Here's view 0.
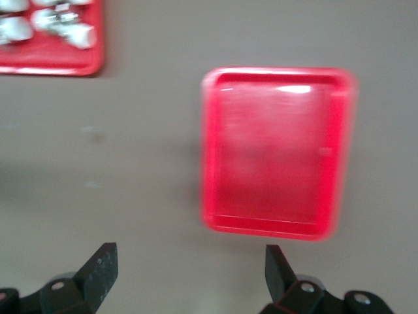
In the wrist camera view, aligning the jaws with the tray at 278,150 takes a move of 152 mm to the right and 35 mm up.
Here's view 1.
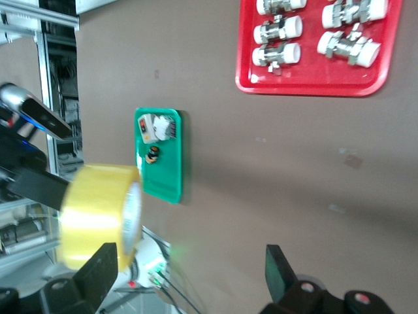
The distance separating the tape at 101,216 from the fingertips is 109 mm.
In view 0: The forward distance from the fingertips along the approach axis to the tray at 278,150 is 355 mm.
